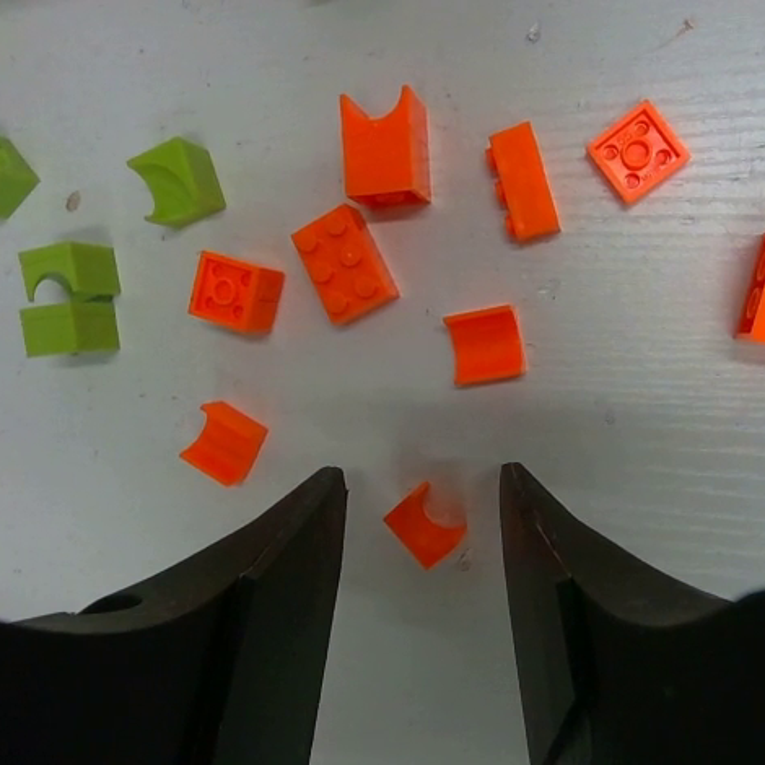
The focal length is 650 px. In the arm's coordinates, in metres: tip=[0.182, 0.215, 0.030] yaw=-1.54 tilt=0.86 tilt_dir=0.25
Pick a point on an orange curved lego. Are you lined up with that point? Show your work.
Orange curved lego: pixel (425, 524)
Where the gripper would land if lowered straight down: (433, 471)
Gap right in the picture ≈ 0.000 m
Gap up in the picture ≈ -0.012 m
Picture right, in the arm's axes = (cos(yaw), sin(yaw)) = (cos(-1.54), sin(-1.54)) = (0.031, -1.000)
Picture up, in the arm's axes = (-sin(yaw), cos(yaw)) = (1.000, 0.031)
Move = gap right · picture right + gap up · picture up = 0.000 · (0.031, -1.000) + (-0.012) · (1.000, 0.031) = (-0.012, 0.000) m
New position = tip + move = (0.182, 0.215) + (-0.012, 0.000) = (0.170, 0.215) m
Length of the move = √((-0.012)² + 0.000²) = 0.012 m
Lined up (within 0.02 m)? 0.012 < 0.02, so yes
